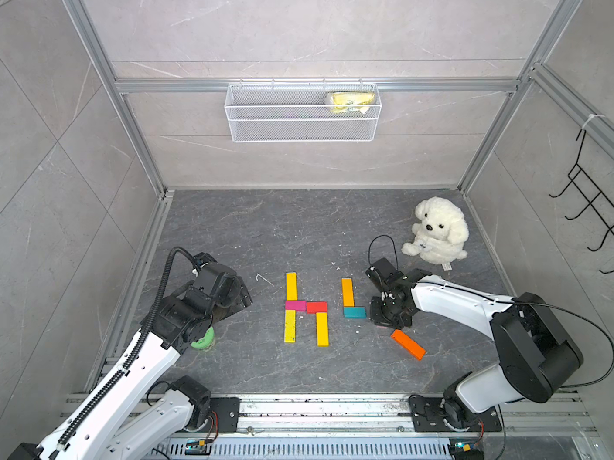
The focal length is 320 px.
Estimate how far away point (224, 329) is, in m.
0.89
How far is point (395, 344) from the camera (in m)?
0.86
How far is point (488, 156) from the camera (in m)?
1.12
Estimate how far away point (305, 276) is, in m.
0.99
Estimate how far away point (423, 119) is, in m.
1.04
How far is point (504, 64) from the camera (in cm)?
90.6
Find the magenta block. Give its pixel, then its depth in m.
(290, 305), 0.924 m
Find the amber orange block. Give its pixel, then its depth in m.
(349, 299), 0.924 m
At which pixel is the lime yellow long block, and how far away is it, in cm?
(290, 328), 87.9 cm
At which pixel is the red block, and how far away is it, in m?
(311, 307), 0.924 m
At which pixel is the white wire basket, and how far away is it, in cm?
(325, 112), 91.3 cm
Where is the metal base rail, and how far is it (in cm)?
(264, 427), 74.3 cm
